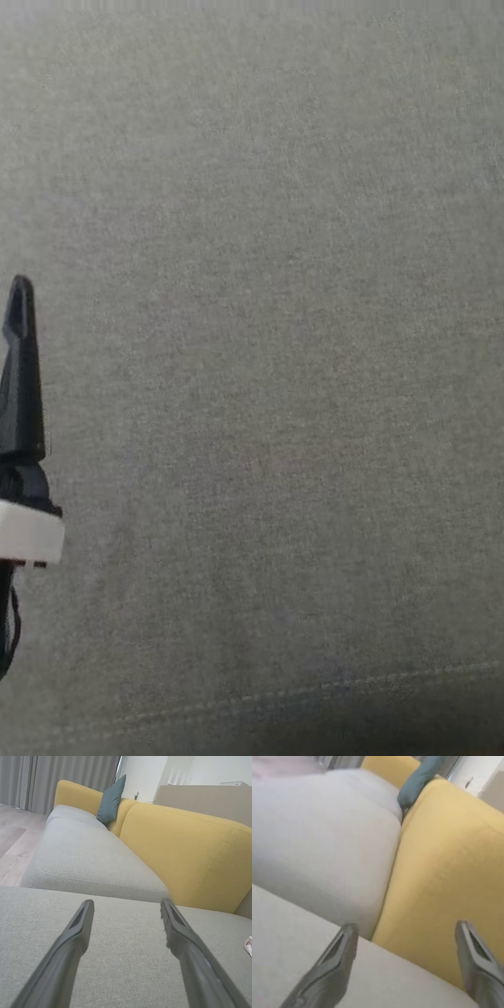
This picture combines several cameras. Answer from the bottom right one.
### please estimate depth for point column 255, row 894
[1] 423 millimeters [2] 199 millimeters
1

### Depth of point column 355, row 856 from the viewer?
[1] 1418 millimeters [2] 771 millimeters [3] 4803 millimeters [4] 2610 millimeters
2

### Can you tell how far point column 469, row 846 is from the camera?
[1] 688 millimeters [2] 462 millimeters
2

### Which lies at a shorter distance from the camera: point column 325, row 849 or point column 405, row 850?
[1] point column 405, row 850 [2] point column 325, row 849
2

